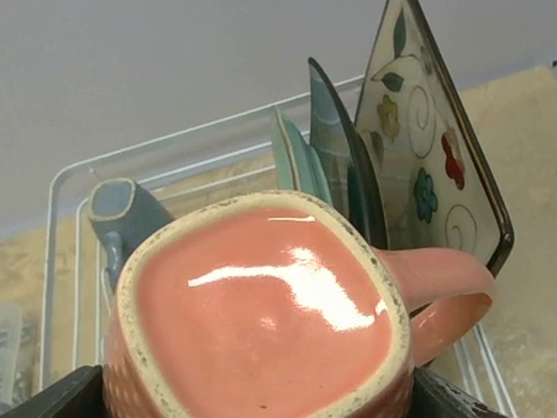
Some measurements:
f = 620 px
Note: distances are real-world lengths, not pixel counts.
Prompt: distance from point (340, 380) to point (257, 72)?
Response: They're about 19.3 inches apart.

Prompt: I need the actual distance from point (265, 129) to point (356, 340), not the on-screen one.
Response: I get 20.8 inches.

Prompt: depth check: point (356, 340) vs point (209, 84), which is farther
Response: Point (209, 84).

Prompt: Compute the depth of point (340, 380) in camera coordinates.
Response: Roughly 4.1 inches.

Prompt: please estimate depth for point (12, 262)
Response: 25.6 inches from the camera.

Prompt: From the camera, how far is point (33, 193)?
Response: About 25.3 inches.

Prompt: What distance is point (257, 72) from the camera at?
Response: The depth is 22.3 inches.

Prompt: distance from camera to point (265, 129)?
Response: Estimated at 24.6 inches.

